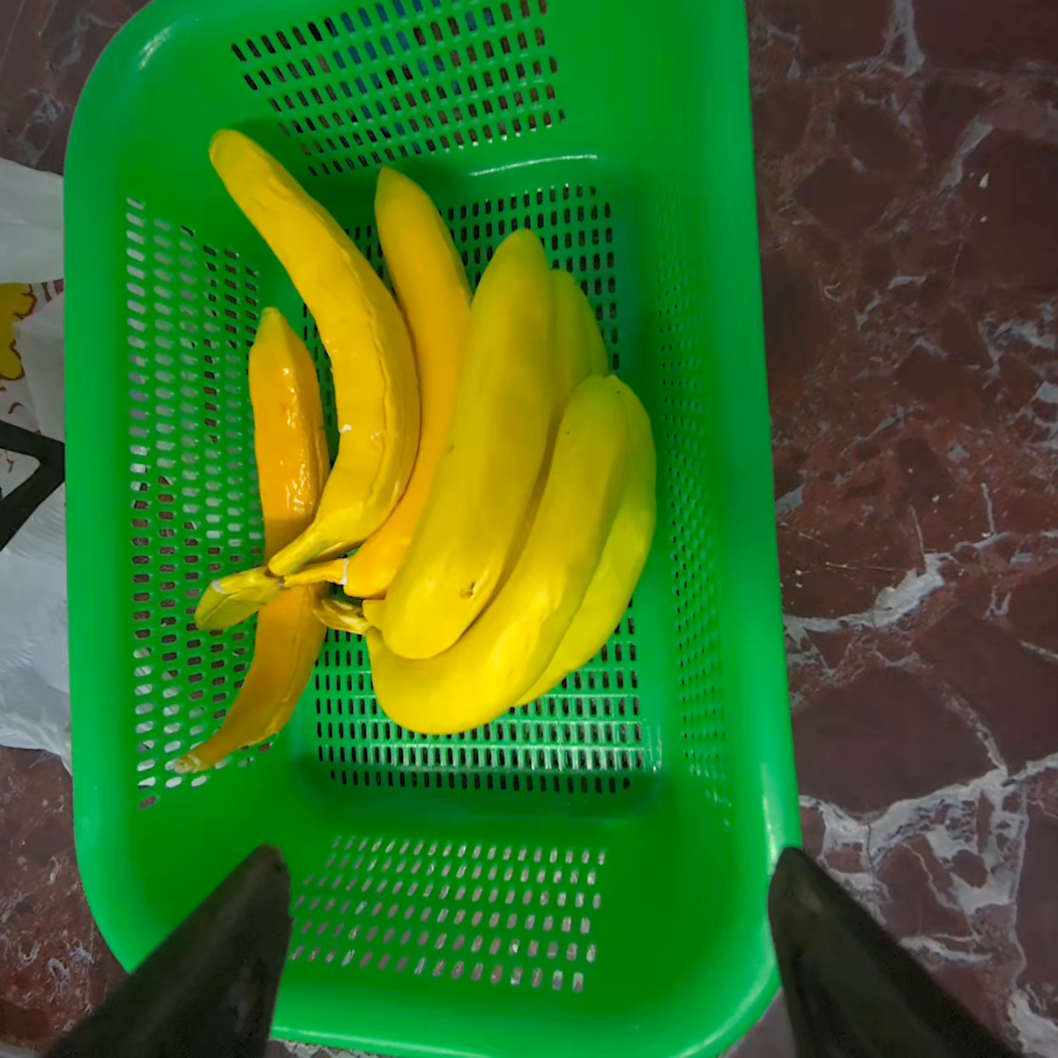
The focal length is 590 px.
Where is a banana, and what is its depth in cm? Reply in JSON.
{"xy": [450, 692], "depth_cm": 21.3}
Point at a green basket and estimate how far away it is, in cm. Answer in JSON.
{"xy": [532, 868], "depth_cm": 25.9}
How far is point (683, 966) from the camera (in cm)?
19.2
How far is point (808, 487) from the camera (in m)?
0.267
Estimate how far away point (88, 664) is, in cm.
23.5
